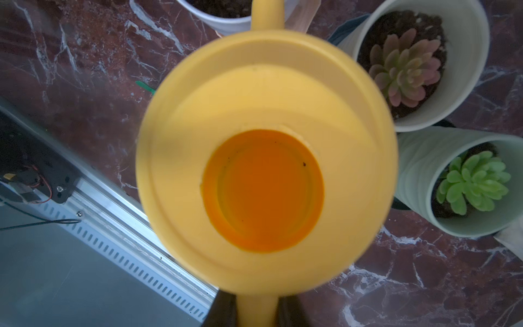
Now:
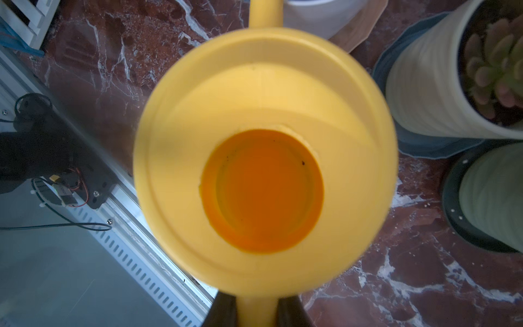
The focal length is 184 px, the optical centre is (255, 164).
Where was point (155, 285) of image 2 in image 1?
[134, 265]
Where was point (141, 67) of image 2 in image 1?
[88, 57]
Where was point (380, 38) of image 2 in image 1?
[319, 33]
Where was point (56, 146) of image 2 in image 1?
[5, 144]
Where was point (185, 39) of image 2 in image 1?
[133, 28]
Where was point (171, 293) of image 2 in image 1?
[150, 271]
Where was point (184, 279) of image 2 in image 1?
[161, 257]
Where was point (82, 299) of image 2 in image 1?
[63, 286]
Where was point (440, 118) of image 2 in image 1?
hidden
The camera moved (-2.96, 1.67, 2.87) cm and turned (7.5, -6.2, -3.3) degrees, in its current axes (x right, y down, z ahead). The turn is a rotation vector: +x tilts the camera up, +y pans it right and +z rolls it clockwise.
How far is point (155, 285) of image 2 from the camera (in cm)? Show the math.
Same point in image 1: (134, 265)
Lens distortion: small, but non-square pixels can throw off triangulation
Depth by eye ≈ 32.1 cm
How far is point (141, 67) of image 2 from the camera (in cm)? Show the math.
Same point in image 1: (88, 57)
Lens distortion: small, but non-square pixels can throw off triangulation
Depth by eye ≈ 26.8 cm
